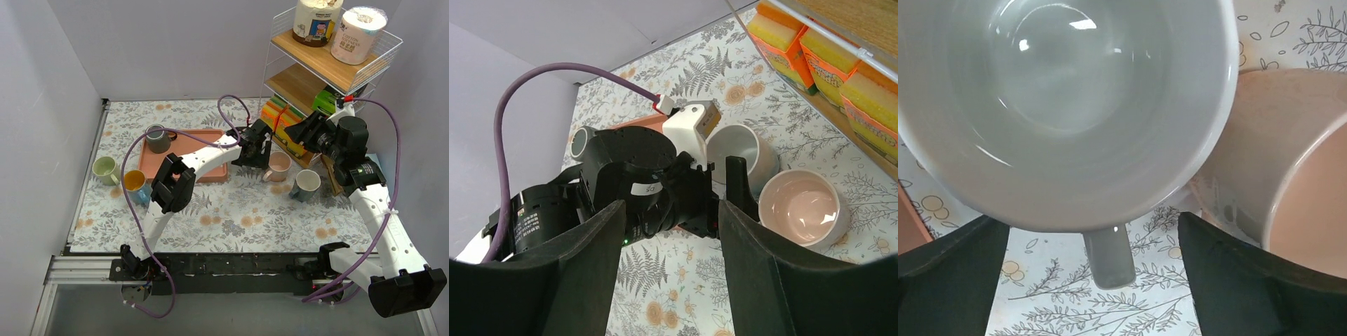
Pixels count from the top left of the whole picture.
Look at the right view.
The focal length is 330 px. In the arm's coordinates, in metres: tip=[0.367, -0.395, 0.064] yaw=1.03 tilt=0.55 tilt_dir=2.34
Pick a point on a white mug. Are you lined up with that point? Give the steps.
White mug: at (1057, 93)
Spot straight below the gripper: (1092, 218)
Offset right in the image ≈ -0.013 m
Offset up in the image ≈ 0.053 m
Image right, in the arm's axes = (cos(yaw), sin(yaw)) = (cos(1.03), sin(1.03)) = (0.515, 0.857)
Image up, in the arm's axes = (-sin(yaw), cos(yaw)) = (-0.857, 0.515)
Move = offset right × image right + offset up × image up = -0.013 × (0.515, 0.857) + 0.053 × (-0.857, 0.515) = (-0.052, 0.016) m
New position = tip + move = (0.367, -0.395) + (-0.052, 0.016) = (0.315, -0.379) m
Length of the move = √((-0.052)² + 0.016²) = 0.054 m
Lined up (within 0.02 m)? 0.054 ≥ 0.02, so no
